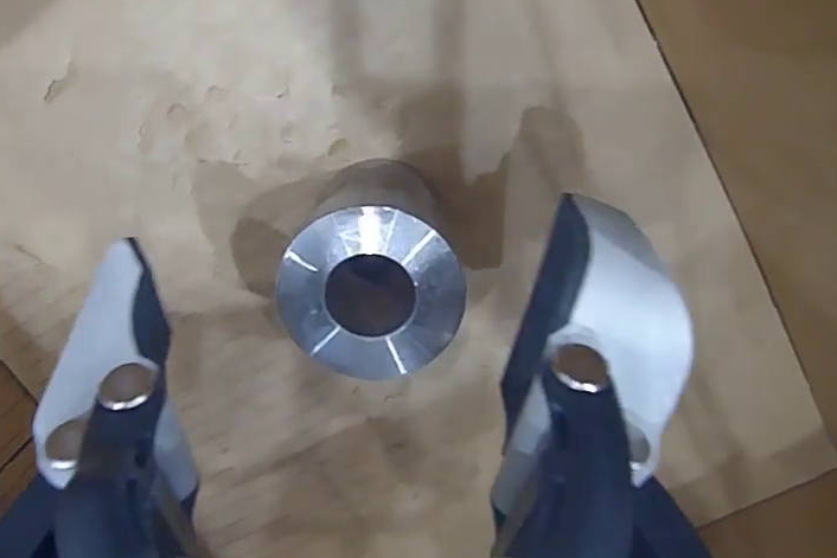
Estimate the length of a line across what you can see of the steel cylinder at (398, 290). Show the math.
Real size ~ 4.0 cm
Edges: (306, 225), (457, 332)
Size in pixels = sqrt((457 - 306)**2 + (332 - 225)**2) = 185 px
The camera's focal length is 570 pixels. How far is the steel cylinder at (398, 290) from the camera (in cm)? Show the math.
Distance from the camera = focal length * real size / size in pixels = 570 * 4.0 / 185 = 12.3 cm
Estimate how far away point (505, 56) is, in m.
0.149
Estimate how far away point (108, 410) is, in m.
0.083
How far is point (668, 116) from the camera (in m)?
0.151
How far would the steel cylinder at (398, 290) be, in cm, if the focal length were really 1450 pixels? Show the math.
Distance from the camera = focal length * real size / size in pixels = 1450 * 4.0 / 185 = 31.4 cm
